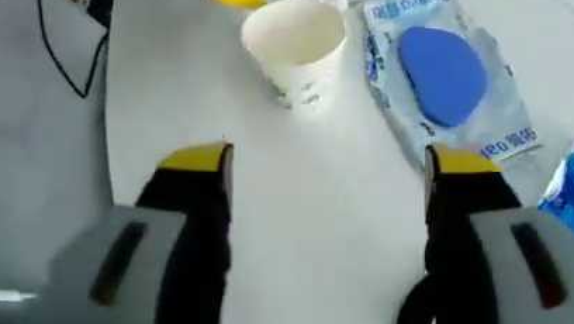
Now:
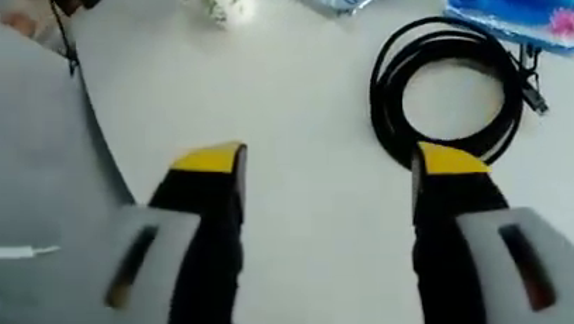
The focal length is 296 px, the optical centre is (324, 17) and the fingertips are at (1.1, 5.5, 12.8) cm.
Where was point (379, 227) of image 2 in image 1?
out of view
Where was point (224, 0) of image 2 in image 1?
[297, 97]
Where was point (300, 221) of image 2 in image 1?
out of view
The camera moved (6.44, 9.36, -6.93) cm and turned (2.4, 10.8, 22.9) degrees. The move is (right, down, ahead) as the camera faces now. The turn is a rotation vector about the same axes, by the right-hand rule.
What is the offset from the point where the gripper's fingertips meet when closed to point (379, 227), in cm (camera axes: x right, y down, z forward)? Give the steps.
Match in image 1: out of view, so can't triangulate
Depth ≈ 13.7 cm
Right of the camera ≈ 3.1 cm
Down from the camera ≈ 12.1 cm
Offset = (right, down, depth) - fingertips = (3.1, 12.1, 13.7) - (1.1, 5.5, 12.8) = (2.0, 6.6, 0.9) cm
Between the fingers? no
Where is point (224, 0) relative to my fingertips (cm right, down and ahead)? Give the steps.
Match in image 1: (297, 97)
Lens distortion: small
Without the rotation = (297, 97) rotated by (-2.4, -10.8, -22.9) degrees = (278, 128)
Parallax in y = 128 - 0 = 128 px
Pixels from centre = 128 - 17 = 111 px
Depth = (focal length * move down - pixels from centre * move ahead) / parallax = (296 * 9.36 - 111 * (-6.93)) / 128 = (2770.56 - (-769.23)) / 128 = 3539.79 / 128 = 27.7 cm
Right of the camera ≈ -9.8 cm
Down from the camera ≈ -1.7 cm
Offset = (right, down, depth) - fingertips = (-9.8, -1.7, 27.7) - (1.1, 5.5, 12.8) = (-10.9, -7.2, 14.9) cm
Between the fingers? no
